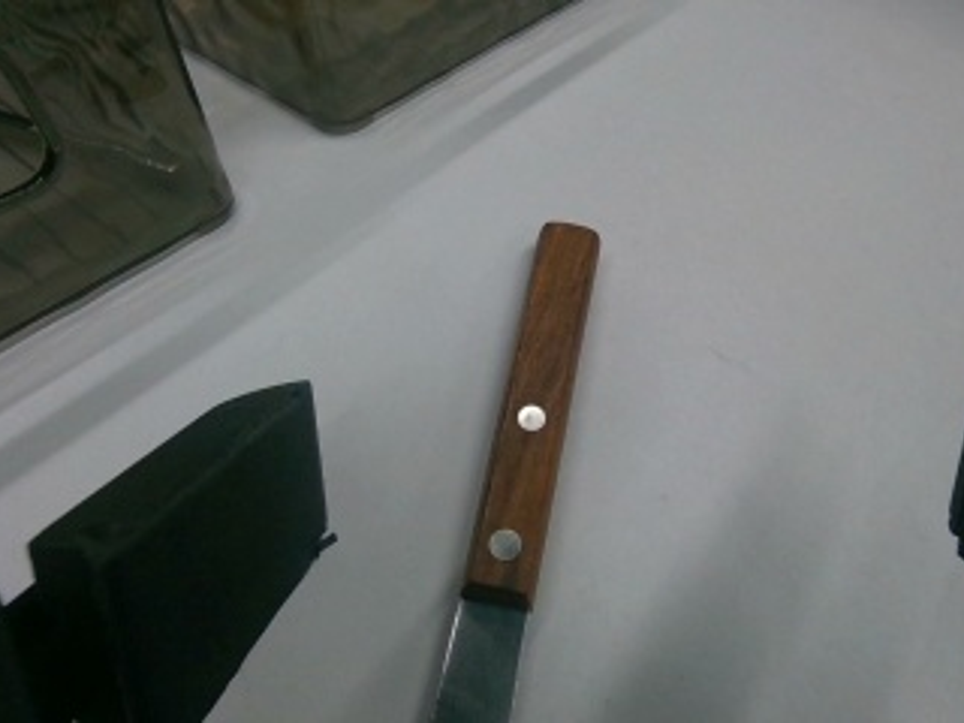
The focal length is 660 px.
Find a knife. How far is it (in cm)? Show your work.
Position in the image: (537, 435)
Edge pixels: (488, 469), (555, 484)
Size in pixels = sqrt((555 - 488)**2 + (484 - 469)**2) = 69 px
True size ~ 1.4 cm
Depth = focal length * true size / size in pixels = 660 * 1.4 / 69 = 13.4 cm
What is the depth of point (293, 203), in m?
0.182
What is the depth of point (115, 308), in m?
0.155
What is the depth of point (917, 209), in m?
0.208
